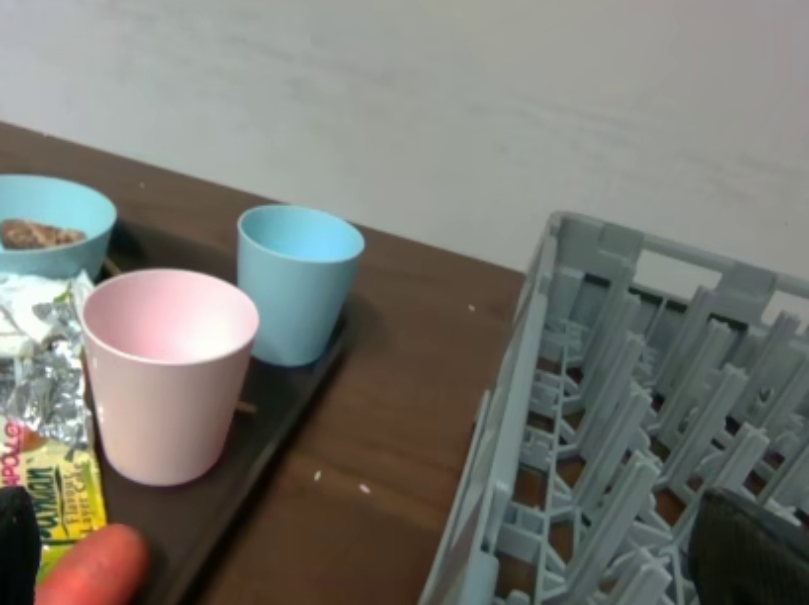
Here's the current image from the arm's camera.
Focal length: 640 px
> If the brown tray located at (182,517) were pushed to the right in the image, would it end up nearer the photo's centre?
Yes
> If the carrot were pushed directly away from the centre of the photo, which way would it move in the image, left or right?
Left
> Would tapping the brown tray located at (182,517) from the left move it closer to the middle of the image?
Yes
